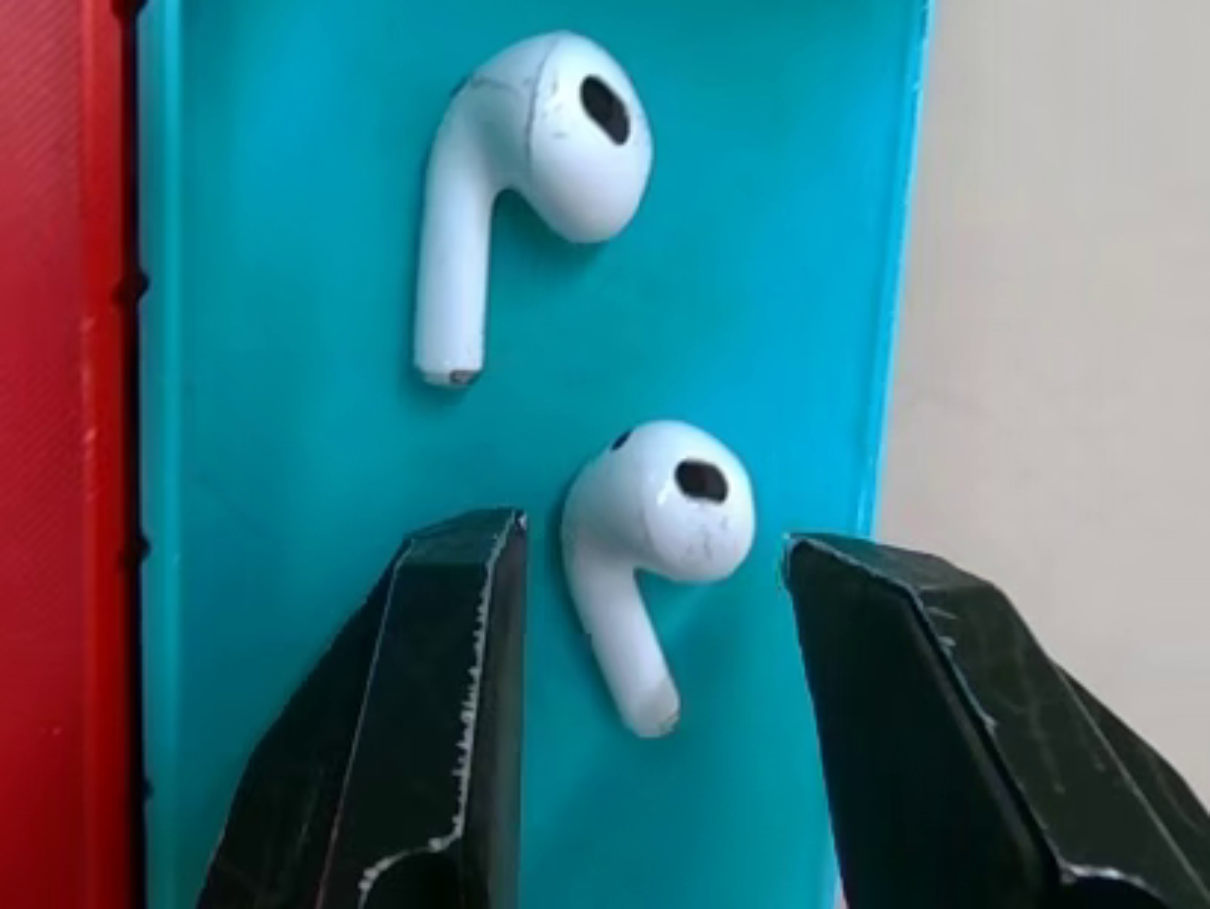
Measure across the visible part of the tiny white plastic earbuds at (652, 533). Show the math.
Actual size: about 2.4 cm
Edges: (598, 662), (697, 431)
Size in pixels = sqrt((697 - 598)^2 + (662 - 431)^2) = 251 px
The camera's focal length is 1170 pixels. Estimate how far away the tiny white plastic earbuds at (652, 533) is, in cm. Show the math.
Distance = focal length * actual size / size in pixels = 1170 * 2.4 / 251 = 11.2 cm
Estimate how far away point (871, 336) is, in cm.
12.2
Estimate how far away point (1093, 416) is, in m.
0.139
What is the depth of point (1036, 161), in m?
0.129
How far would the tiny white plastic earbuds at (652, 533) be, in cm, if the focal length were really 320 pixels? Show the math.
Distance = focal length * actual size / size in pixels = 320 * 2.4 / 251 = 3.1 cm
